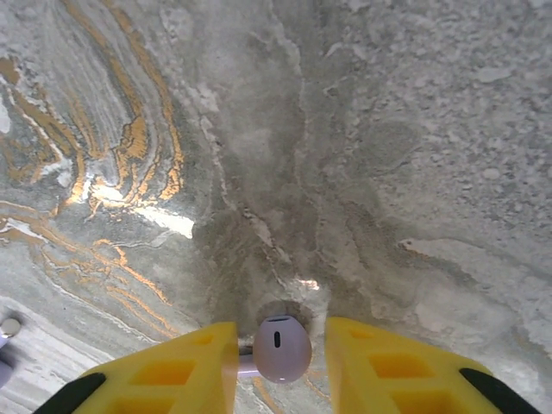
In this picture, how far from the camera is the earbud near (282, 349) in m?
Answer: 0.087 m
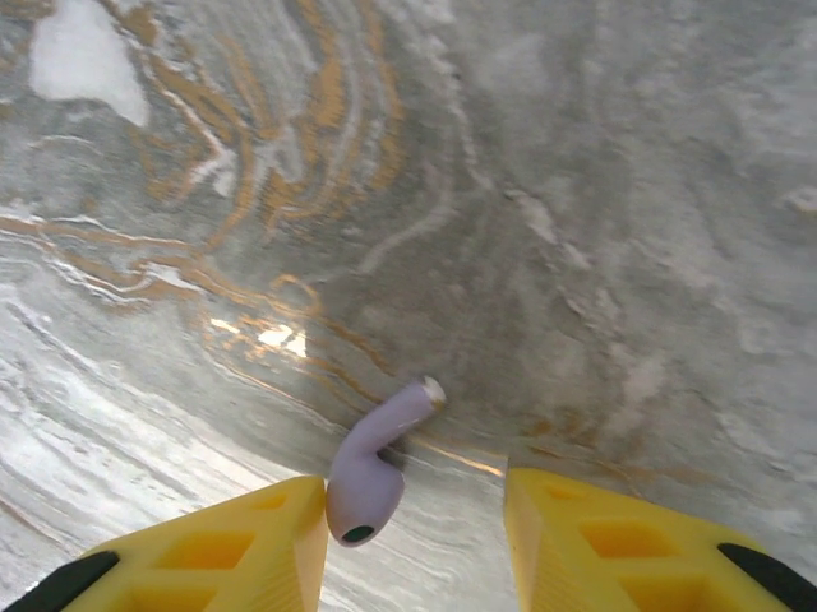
In this picture, how far from the camera is the earbud near (364, 491) in m?
Answer: 0.091 m
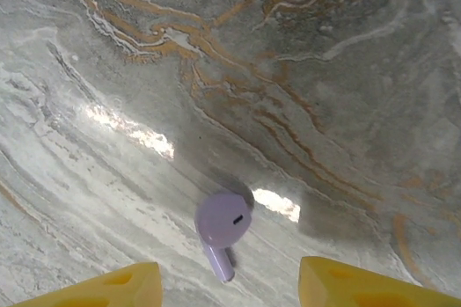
In this picture, how far from the camera is the lilac earbud near (223, 218) in m?
Answer: 0.103 m
